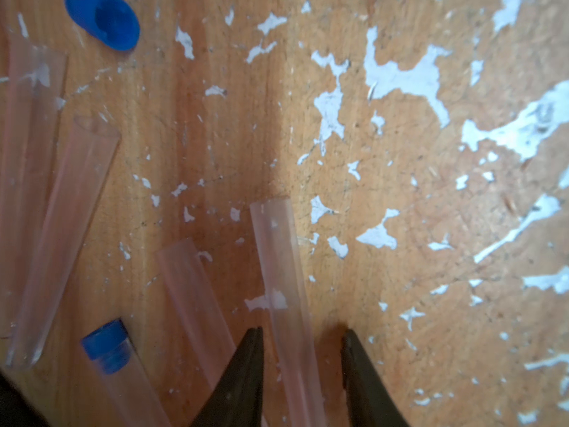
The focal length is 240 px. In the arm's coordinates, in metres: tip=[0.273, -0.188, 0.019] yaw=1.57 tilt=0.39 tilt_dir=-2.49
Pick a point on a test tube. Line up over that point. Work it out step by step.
Test tube: at (271, 214)
Where the gripper would land: (308, 331)
Gap right in the picture ≈ -0.016 m
Gap up in the picture ≈ 0.047 m
Picture right, in the arm's axes = (cos(yaw), sin(yaw)) = (cos(1.57), sin(1.57)) = (0.001, 1.000)
Picture up, in the arm's axes = (-sin(yaw), cos(yaw)) = (-1.000, 0.001)
Move = gap right × picture right + gap up × picture up = -0.016 × (0.001, 1.000) + 0.047 × (-1.000, 0.001) = (-0.047, -0.016) m
Target = tip + move = (0.273, -0.188) + (-0.047, -0.016) = (0.226, -0.204) m
Length of the move = √((-0.047)² + (-0.016)²) = 0.050 m
Lined up to begin with (within 0.02 m)? 0.050 ≥ 0.02, so no
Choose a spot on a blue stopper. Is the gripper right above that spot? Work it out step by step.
Blue stopper: at (107, 18)
Where the gripper would land: (308, 331)
Gap right in the picture ≈ -0.073 m
Gap up in the picture ≈ 0.115 m
Picture right, in the arm's axes = (cos(yaw), sin(yaw)) = (cos(1.57), sin(1.57)) = (0.001, 1.000)
Picture up, in the arm's axes = (-sin(yaw), cos(yaw)) = (-1.000, 0.001)
Move = gap right × picture right + gap up × picture up = -0.073 × (0.001, 1.000) + 0.115 × (-1.000, 0.001) = (-0.115, -0.073) m
Target = tip + move = (0.273, -0.188) + (-0.115, -0.073) = (0.158, -0.261) m
Length of the move = √((-0.115)² + (-0.073)²) = 0.136 m
Lined up (within 0.02 m)? 0.136 ≥ 0.02, so no
